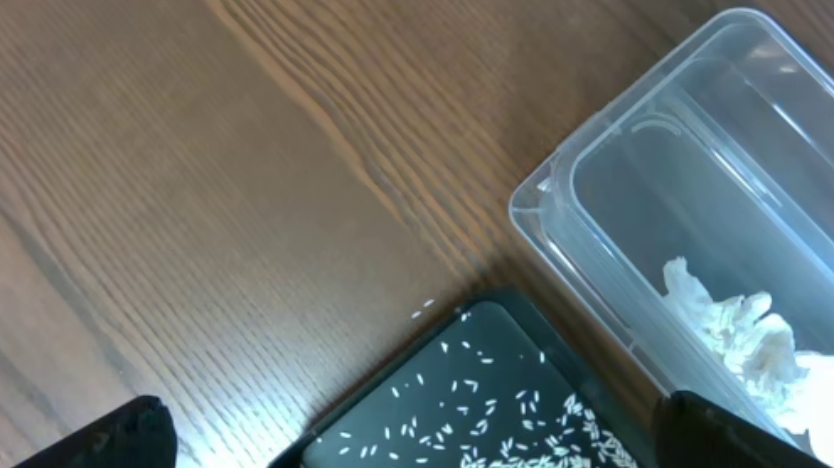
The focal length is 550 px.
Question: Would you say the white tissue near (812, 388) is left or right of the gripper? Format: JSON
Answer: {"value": "right"}

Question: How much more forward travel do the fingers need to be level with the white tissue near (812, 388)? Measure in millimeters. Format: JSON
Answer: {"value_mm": 159}

